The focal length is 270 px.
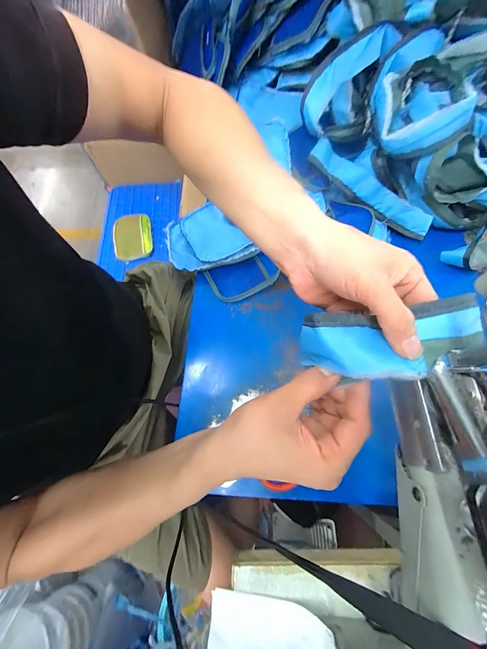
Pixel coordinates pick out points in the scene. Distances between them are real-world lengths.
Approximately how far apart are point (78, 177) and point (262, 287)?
4.545ft

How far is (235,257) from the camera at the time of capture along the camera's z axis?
1.701 feet

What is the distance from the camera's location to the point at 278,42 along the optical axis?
0.571 meters

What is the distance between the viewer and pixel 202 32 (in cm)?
64.3

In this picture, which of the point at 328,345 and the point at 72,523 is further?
the point at 72,523

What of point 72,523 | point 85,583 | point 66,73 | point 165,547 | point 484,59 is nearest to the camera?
point 66,73

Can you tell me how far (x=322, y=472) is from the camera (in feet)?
0.629

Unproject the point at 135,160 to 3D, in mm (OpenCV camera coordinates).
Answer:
(-403, -616, 1002)

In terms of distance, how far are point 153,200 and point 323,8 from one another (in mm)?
736

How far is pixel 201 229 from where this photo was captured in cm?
55.2

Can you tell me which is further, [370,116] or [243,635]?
[370,116]

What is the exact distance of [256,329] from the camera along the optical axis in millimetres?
509

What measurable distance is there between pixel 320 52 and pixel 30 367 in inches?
31.17

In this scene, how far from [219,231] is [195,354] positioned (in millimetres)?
250

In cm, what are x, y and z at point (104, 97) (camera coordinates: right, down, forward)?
(-12.8, -21.1, 24.8)

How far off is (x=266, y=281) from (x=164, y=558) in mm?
486

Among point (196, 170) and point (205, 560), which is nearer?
point (196, 170)

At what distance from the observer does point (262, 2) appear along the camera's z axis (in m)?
0.544

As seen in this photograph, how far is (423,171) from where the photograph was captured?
1.505ft

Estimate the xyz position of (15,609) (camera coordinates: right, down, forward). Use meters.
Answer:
(-0.570, 0.711, 0.691)

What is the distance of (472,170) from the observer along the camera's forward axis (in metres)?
0.497

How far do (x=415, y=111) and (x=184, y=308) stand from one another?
1.893 ft

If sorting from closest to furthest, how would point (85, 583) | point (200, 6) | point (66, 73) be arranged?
point (66, 73)
point (200, 6)
point (85, 583)
